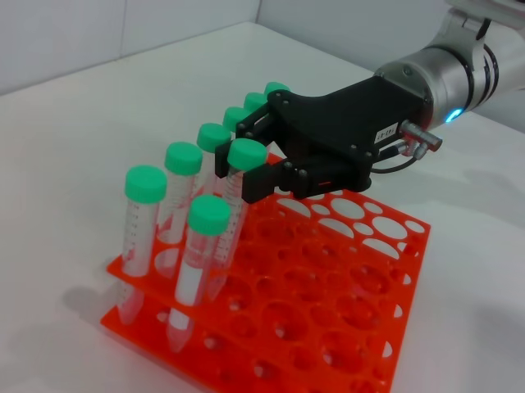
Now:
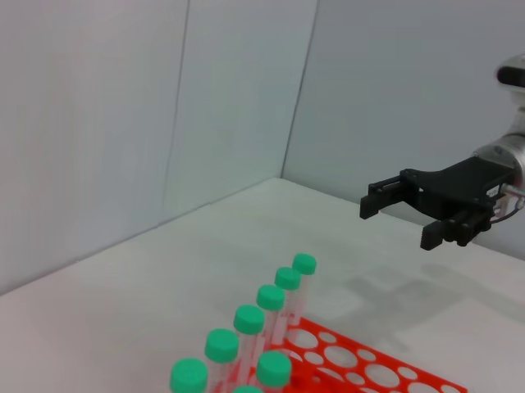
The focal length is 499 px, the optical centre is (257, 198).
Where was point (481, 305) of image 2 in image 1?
[448, 159]
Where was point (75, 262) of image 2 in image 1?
[24, 89]
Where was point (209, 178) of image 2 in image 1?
[175, 12]
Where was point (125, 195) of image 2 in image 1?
[76, 16]
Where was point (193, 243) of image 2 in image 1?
[155, 81]
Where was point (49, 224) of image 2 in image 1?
out of view
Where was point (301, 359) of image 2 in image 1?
hidden
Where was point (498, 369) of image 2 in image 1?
[457, 216]
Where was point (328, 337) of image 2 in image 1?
hidden
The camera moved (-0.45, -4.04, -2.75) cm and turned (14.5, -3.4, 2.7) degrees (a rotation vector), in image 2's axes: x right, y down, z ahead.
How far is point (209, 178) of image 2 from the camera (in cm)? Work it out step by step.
In image 1: (175, 12)
Lens distortion: small
Corrected for the turn = (175, 12) rotated by (-14.5, 3.4, -2.7) degrees = (204, 150)
Parallax in y = 150 − 178 = -28 px
Pixels from centre = 150 − 198 = -48 px
Depth = (focal length × move down − pixels from centre × move ahead) / parallax = (499 × (-4.04) − (-48) × (-2.75)) / (-28) = (-2015.96 − 132) / (-28) = -2147.96 / (-28) = 76.7 cm
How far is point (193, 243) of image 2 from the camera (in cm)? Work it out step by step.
In image 1: (155, 81)
Lens distortion: small
Corrected for the turn = (155, 81) rotated by (-14.5, 3.4, -2.7) degrees = (186, 214)
Parallax in y = 214 − 243 = -29 px
Pixels from centre = 214 − 198 = 16 px
Depth = (focal length × move down − pixels from centre × move ahead) / parallax = (499 × (-4.04) − 16 × (-2.75)) / (-29) = (-2015.96 − (-44)) / (-29) = -1971.96 / (-29) = 68.0 cm
